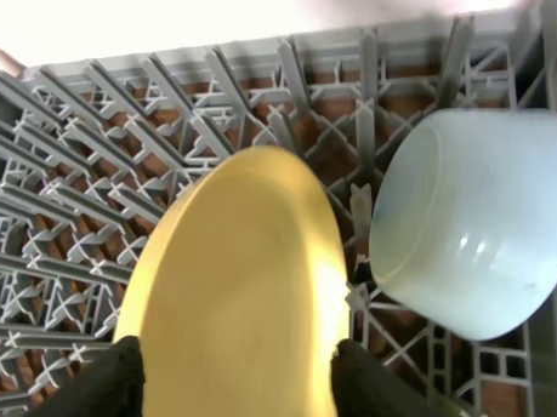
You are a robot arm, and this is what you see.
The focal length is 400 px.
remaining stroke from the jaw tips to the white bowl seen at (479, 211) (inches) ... 2.9
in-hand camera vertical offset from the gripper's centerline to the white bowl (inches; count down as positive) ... -0.2
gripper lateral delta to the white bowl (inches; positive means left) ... -3.9
